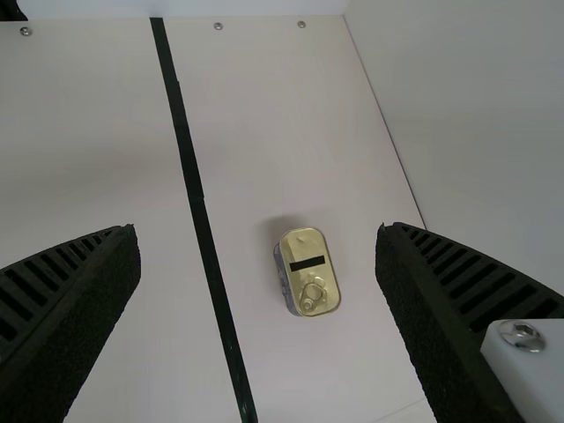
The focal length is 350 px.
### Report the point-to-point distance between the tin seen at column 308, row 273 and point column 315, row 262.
It comes to 1.6 cm.

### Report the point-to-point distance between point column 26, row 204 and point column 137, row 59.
It comes to 24.0 cm.

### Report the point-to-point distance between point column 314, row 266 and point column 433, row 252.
It comes to 31.1 cm.

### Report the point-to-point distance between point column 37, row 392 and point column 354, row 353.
It comes to 41.1 cm.

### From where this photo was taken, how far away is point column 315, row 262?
40.1 cm, roughly.

